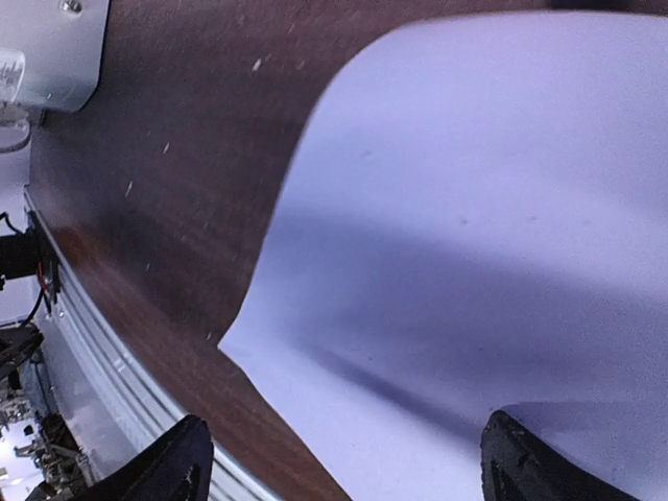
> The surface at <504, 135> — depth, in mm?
82
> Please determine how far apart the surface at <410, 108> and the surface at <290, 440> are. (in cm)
14.2
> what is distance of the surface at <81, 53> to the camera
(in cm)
19.7
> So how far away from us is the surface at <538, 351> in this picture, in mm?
83
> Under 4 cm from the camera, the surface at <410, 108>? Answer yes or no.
no
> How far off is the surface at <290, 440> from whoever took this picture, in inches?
5.6
